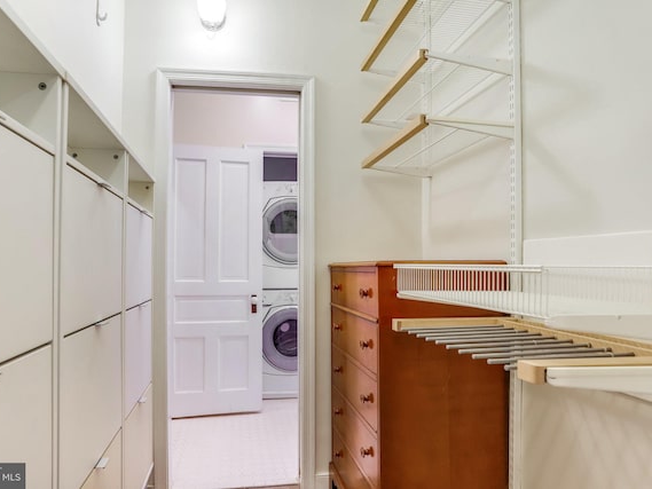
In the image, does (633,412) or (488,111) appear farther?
(488,111)

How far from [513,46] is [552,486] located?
1.47 meters

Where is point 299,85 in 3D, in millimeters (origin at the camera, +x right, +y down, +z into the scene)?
(-145, -867, 2190)

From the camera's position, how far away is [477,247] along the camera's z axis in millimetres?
1759

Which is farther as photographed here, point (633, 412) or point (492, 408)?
point (492, 408)

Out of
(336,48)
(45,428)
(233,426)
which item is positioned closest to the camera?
(45,428)

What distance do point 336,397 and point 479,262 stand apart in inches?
40.5

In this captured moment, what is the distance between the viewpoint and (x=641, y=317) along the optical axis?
66 centimetres

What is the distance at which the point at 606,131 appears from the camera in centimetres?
111

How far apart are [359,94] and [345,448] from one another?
183 cm

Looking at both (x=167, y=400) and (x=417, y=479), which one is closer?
(x=417, y=479)

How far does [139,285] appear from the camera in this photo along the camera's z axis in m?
1.74

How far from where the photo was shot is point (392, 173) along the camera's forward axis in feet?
7.42

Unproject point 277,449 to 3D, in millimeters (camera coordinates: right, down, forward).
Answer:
(-305, 1290, 2524)

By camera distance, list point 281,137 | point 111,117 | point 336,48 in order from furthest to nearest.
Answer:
point 281,137 → point 336,48 → point 111,117

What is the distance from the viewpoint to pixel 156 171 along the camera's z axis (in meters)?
2.06

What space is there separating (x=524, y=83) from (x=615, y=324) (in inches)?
41.8

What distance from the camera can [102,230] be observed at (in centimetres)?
123

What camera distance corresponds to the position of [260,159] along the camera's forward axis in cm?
316

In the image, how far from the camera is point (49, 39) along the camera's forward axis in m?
1.30

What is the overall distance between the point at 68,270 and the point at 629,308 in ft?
3.96

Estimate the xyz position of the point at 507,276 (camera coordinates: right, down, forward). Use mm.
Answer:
(669, 119, 1515)

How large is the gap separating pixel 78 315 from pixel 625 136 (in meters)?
1.48
